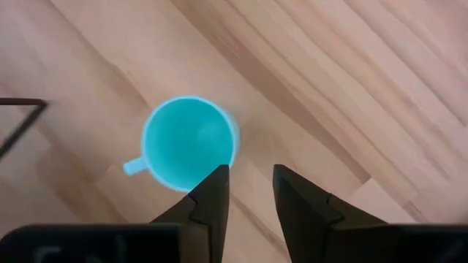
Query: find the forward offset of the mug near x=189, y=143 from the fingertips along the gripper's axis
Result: 17.9 centimetres
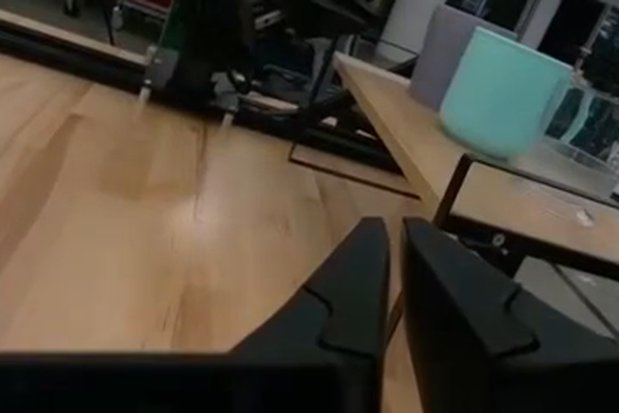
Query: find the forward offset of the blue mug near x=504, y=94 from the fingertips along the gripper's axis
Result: 35.3 centimetres
